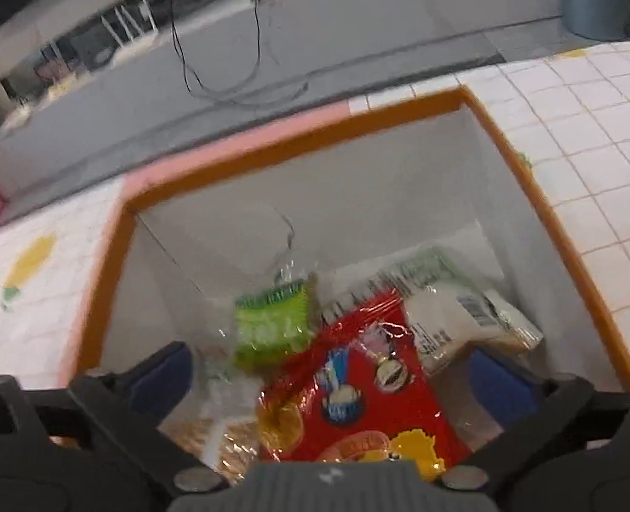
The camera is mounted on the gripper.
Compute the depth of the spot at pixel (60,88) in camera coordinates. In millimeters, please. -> 1538
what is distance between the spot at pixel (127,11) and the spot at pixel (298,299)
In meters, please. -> 1.660
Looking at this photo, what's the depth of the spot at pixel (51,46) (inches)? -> 61.2
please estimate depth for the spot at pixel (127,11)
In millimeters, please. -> 1427
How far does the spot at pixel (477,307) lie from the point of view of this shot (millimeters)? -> 224
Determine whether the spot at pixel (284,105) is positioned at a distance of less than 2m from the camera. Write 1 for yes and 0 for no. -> 1
